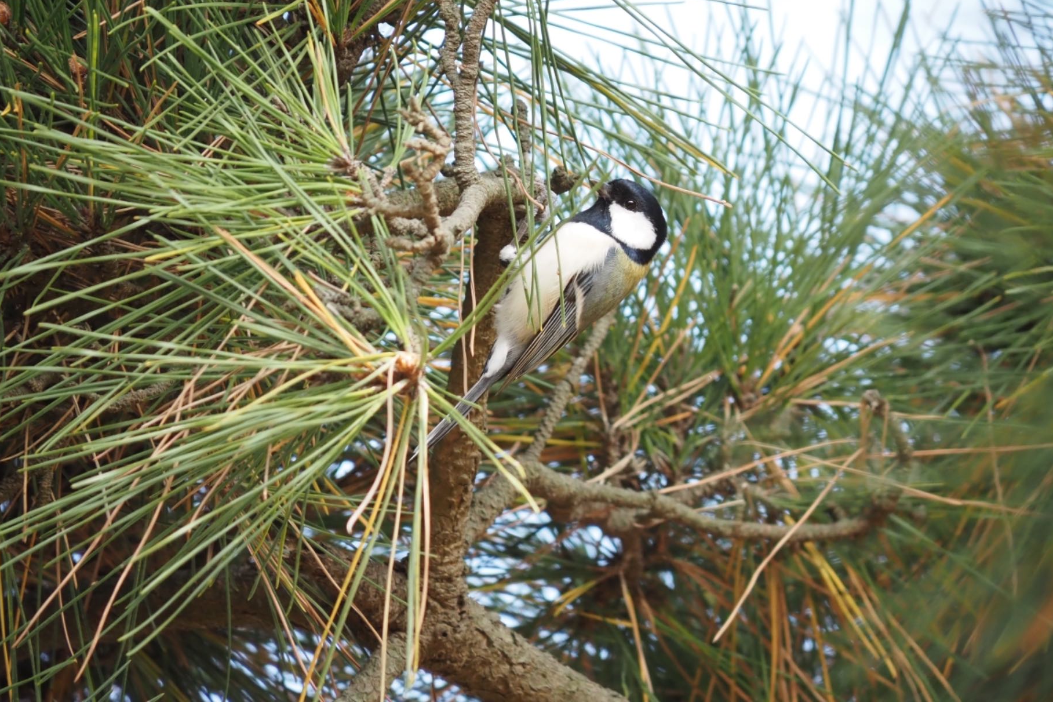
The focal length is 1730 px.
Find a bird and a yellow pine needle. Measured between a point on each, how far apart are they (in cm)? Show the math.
Bird: at (569, 284), depth ~ 66.2 cm
Yellow pine needle: at (782, 544), depth ~ 62.8 cm
Gap across the image ~ 12.2 cm
Depth gap = 66.2 - 62.8 = 3.4 cm
Distance = sqrt(gap across the image**2 + depth gap**2) = sqrt(12.2**2 + 3.4**2) = 12.7 cm
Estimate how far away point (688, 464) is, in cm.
69.4
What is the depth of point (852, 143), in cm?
73.4
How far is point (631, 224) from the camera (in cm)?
68.6
